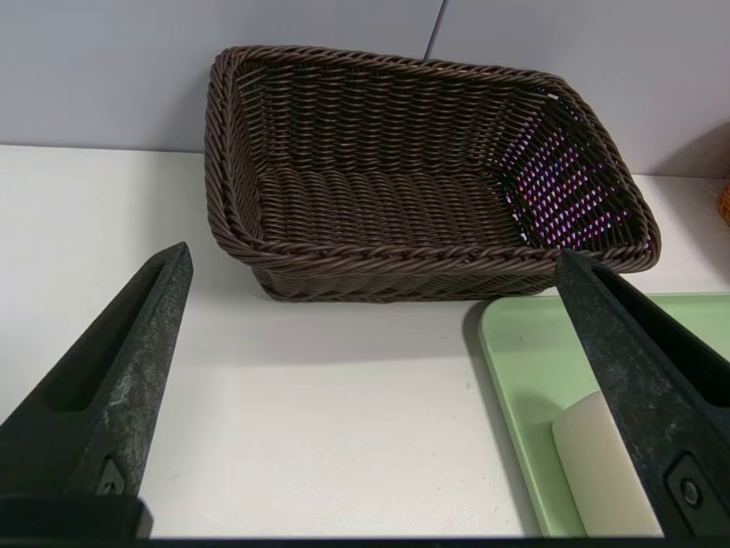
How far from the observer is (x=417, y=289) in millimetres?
361

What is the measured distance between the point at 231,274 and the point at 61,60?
0.20 metres

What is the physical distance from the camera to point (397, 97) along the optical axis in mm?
403

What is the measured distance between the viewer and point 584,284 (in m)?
0.11

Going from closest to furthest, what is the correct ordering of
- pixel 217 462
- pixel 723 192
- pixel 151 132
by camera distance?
pixel 217 462 < pixel 151 132 < pixel 723 192

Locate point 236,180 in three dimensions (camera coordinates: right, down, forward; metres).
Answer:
(-0.085, -0.062, 0.320)

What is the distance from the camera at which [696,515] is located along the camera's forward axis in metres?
0.08

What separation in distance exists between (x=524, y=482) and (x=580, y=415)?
0.06 m

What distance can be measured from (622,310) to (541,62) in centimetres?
38.1

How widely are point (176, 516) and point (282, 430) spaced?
0.08 m

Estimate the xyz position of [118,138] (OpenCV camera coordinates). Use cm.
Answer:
(-21.2, -11.6, 40.6)

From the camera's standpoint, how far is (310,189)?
41.6 cm

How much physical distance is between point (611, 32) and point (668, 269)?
0.22m

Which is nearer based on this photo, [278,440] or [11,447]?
[11,447]

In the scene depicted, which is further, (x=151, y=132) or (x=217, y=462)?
(x=151, y=132)

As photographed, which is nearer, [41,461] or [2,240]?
[41,461]

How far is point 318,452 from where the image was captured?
30.2cm

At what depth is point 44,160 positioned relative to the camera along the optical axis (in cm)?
38.9

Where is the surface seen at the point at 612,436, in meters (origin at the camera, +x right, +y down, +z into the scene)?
(0.142, 0.093, 0.288)

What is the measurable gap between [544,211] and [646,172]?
21.5 cm

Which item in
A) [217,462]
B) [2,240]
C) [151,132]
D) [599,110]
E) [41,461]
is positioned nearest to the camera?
[41,461]

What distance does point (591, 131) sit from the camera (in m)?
0.39

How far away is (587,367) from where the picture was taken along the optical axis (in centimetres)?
38.2
